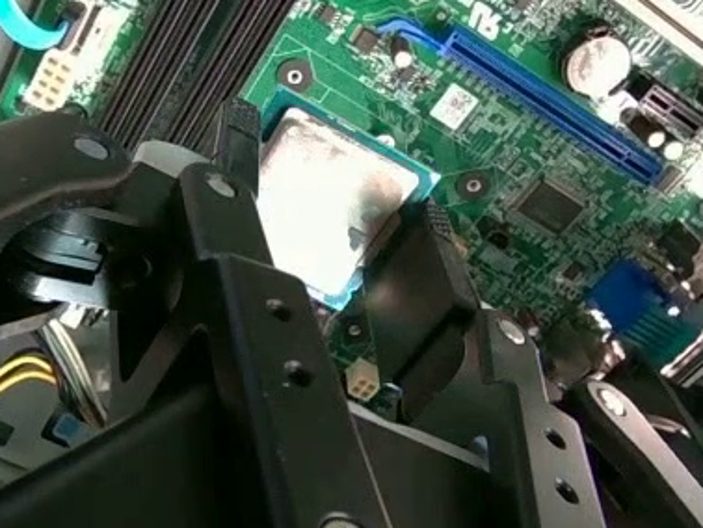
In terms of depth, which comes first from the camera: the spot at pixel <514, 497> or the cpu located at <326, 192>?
The spot at pixel <514, 497>.
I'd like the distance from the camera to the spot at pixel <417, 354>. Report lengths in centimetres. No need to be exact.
Approx. 13 cm.
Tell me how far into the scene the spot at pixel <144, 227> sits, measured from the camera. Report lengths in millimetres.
Approx. 104 mm.
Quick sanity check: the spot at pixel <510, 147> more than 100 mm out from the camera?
Yes.
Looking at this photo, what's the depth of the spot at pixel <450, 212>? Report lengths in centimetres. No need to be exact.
Approx. 27 cm.
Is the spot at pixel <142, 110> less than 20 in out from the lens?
Yes.
